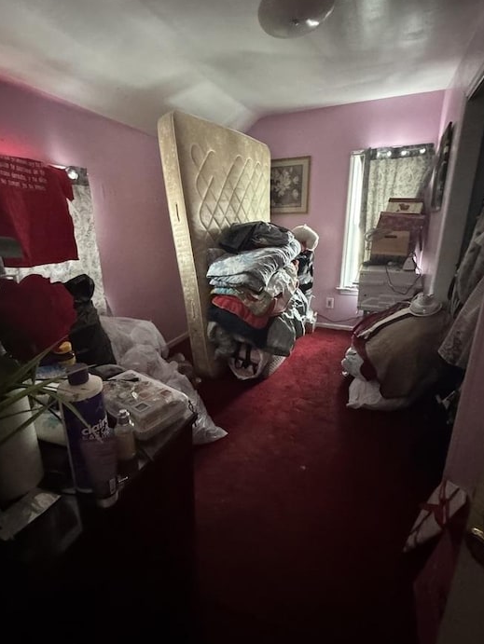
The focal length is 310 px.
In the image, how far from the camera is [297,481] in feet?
5.25

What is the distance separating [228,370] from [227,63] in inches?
89.9

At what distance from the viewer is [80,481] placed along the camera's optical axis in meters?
0.54

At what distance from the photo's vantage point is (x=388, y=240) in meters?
2.90

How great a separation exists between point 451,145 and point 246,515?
8.56 feet

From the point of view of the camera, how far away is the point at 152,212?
2.85 meters

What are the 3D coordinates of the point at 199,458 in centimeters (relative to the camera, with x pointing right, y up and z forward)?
(-24, -76, 172)

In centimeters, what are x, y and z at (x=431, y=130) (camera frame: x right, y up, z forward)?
(174, 178, 292)

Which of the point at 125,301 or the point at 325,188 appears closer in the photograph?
the point at 125,301

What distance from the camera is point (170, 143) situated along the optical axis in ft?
6.76

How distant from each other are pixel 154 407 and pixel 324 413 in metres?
1.67

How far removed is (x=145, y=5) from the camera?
4.79 ft

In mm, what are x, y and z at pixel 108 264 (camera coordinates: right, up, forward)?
(-1076, 465, 2437)

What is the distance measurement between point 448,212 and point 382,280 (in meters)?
0.90

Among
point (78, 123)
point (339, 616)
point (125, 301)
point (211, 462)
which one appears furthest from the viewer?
point (125, 301)

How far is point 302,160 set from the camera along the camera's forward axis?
133 inches

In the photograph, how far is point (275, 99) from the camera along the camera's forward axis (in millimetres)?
2894

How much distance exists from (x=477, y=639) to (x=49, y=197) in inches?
91.5

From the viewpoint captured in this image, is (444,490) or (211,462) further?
(211,462)

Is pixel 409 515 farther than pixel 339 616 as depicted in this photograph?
Yes

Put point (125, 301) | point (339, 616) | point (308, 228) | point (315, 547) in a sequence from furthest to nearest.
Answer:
1. point (308, 228)
2. point (125, 301)
3. point (315, 547)
4. point (339, 616)

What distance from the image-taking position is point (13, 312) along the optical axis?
40 centimetres

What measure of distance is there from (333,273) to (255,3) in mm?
2546
